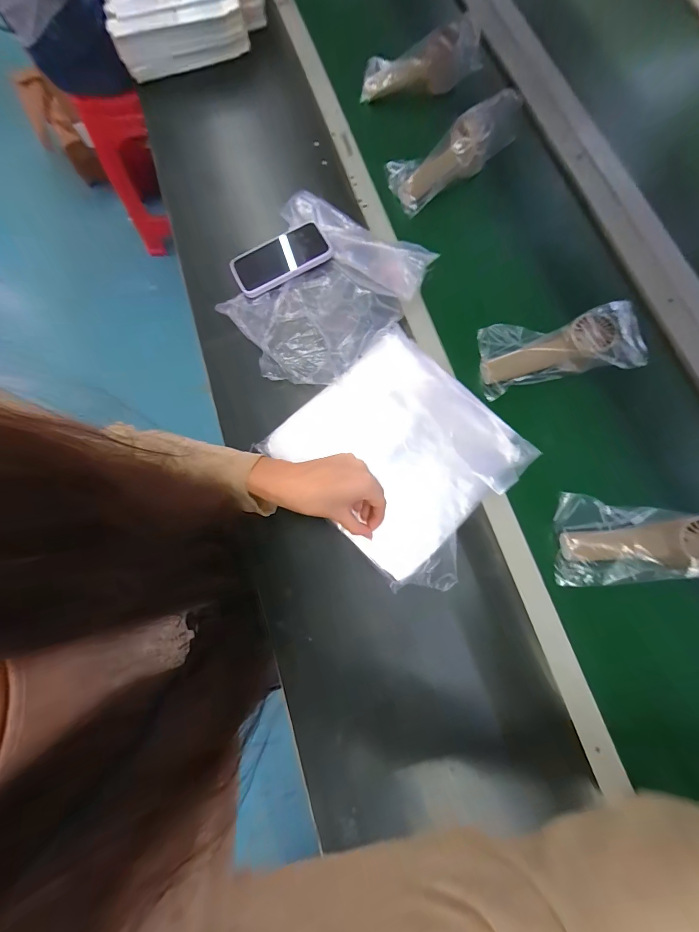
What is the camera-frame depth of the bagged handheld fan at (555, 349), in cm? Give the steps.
Edge pixels: (479, 366), (639, 329)
Physical size across the view ~ 21.8 cm
Size in pixels = sqrt((639 - 479)**2 + (366 - 329)**2) = 164 px
Focal length ~ 340 px
Distance from the camera = focal length * physical size / size in pixels = 340 * 21.8 / 164 = 45.2 cm
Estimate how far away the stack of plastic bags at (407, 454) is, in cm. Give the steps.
Edge pixels: (275, 429), (453, 584)
Physical size across the view ~ 29.9 cm
Size in pixels = sqrt((453 - 275)**2 + (584 - 429)**2) = 236 px
Distance from the camera = focal length * physical size / size in pixels = 340 * 29.9 / 236 = 43.1 cm
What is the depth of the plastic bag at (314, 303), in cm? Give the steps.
Edge pixels: (366, 229), (265, 378)
Physical size across the view ~ 25.8 cm
Size in pixels = sqrt((366 - 265)**2 + (378 - 229)**2) = 180 px
Distance from the camera = focal length * physical size / size in pixels = 340 * 25.8 / 180 = 48.7 cm
